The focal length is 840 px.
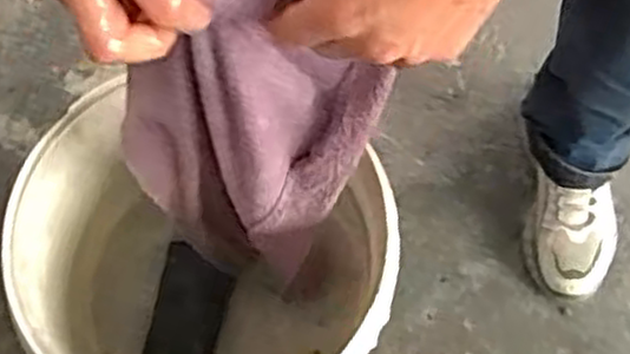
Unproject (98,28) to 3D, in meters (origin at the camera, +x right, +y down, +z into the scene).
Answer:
(-0.097, -0.066, 0.375)

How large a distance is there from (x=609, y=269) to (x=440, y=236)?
8.09 inches

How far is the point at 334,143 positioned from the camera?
0.571 m

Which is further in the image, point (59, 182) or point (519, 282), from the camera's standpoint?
point (519, 282)

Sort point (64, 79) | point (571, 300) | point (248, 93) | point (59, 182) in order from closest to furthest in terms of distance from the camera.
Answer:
point (248, 93) < point (59, 182) < point (571, 300) < point (64, 79)

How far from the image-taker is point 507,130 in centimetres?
106.0

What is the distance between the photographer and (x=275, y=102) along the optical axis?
0.512 metres

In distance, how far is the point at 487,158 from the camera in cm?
104.6

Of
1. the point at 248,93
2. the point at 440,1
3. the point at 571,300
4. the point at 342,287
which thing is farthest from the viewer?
the point at 571,300

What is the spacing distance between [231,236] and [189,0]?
406 mm

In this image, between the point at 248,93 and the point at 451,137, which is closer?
the point at 248,93

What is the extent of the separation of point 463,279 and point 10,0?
27.12 inches

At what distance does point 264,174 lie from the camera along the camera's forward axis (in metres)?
0.585

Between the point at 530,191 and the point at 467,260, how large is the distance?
0.119 meters

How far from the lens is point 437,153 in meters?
1.080

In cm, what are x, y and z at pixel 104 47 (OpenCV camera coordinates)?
(-9.5, -5.8, 37.9)

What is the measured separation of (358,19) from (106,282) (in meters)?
0.550

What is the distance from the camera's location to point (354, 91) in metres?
0.527

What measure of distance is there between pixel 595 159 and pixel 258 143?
522 mm

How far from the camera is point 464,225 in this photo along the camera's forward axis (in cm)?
103.7

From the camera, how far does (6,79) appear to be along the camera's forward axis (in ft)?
3.527

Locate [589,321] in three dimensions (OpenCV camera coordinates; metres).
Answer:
(0.325, 0.171, 0.990)

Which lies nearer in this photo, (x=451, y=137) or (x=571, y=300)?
(x=571, y=300)
